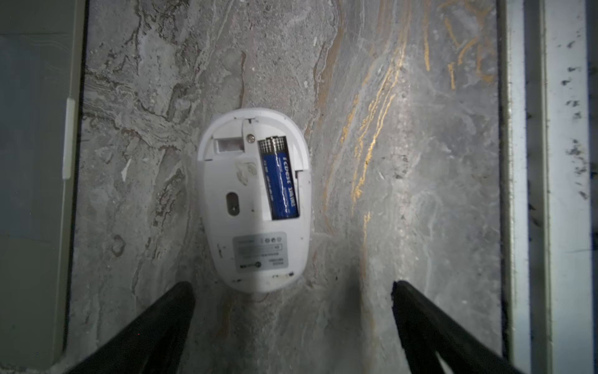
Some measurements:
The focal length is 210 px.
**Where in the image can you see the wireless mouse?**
(250, 217)

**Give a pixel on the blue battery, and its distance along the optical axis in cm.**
(279, 178), 10.9 centimeters

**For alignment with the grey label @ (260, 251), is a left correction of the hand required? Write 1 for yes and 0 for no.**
1

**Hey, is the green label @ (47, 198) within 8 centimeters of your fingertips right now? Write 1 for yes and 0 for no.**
I can't spot any green label.

